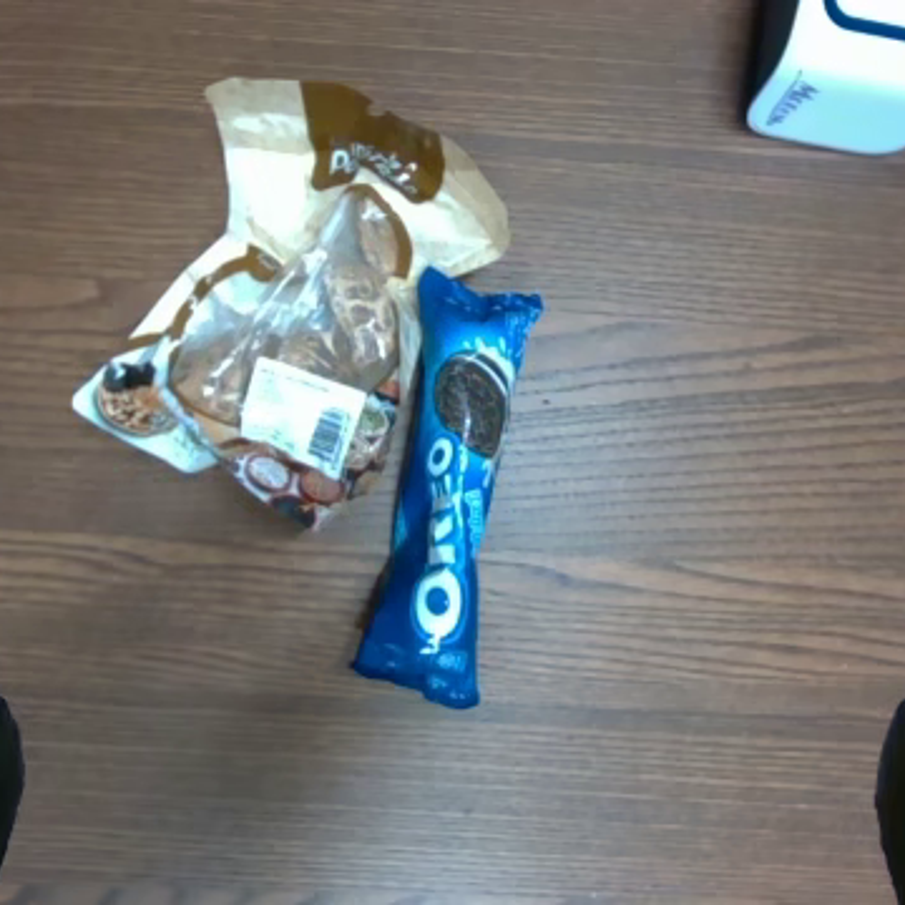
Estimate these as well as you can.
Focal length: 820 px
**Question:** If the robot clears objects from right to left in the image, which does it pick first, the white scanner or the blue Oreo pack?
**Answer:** The white scanner.

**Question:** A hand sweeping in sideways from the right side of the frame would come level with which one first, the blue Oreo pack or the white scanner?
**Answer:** The white scanner.

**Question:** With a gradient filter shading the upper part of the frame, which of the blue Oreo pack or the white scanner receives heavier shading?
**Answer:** The white scanner.

